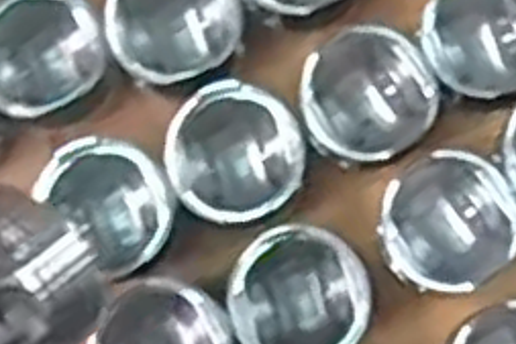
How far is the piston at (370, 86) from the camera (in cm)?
76.9
